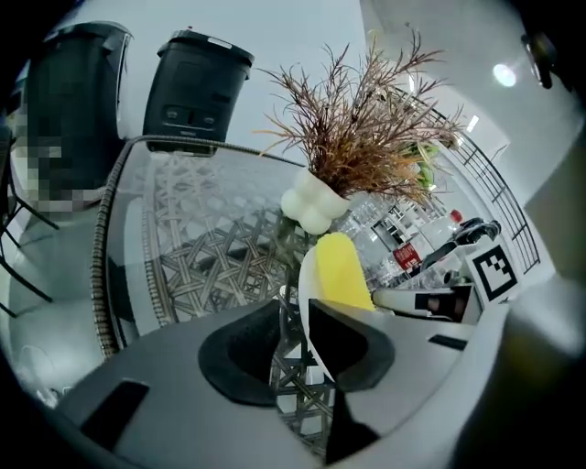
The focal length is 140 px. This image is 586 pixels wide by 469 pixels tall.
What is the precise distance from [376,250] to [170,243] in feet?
1.530

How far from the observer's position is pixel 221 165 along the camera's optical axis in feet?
0.755

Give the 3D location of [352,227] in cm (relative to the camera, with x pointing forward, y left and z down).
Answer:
(37.6, -16.1, -1.6)

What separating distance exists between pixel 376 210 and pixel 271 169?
0.955ft

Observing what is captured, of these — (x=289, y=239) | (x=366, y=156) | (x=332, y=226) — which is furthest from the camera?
(x=332, y=226)

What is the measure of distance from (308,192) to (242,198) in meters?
0.106

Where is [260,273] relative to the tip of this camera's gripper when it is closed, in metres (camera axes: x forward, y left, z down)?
(0.041, 0.048, -0.008)

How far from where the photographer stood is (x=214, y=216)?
0.160 meters

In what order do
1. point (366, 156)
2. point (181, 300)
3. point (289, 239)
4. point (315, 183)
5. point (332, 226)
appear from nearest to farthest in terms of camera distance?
1. point (181, 300)
2. point (366, 156)
3. point (315, 183)
4. point (289, 239)
5. point (332, 226)

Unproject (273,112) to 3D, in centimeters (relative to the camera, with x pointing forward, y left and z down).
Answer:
(128.8, 25.7, -140.5)

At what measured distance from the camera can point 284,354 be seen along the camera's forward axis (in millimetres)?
107

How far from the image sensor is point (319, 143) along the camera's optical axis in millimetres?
141

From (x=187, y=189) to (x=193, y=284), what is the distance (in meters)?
0.134

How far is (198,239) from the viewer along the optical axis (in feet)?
0.431

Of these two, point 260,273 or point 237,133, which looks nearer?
point 260,273

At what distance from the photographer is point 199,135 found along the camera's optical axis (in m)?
0.668

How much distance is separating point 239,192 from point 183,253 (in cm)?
13.4

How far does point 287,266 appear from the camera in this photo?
179 mm

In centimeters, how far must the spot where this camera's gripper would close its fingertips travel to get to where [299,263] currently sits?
8.5

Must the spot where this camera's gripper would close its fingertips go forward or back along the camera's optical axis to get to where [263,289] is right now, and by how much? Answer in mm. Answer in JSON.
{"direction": "forward", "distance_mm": 30}

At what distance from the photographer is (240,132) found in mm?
1296

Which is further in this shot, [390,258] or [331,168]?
[390,258]

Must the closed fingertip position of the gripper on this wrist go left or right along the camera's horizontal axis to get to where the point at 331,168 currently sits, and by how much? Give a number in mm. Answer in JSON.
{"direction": "right", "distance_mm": 36}

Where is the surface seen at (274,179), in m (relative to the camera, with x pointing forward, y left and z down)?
(0.309, 0.050, -0.127)

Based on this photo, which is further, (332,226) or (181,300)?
(332,226)

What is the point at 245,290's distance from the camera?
0.424ft

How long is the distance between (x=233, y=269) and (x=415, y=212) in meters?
4.932
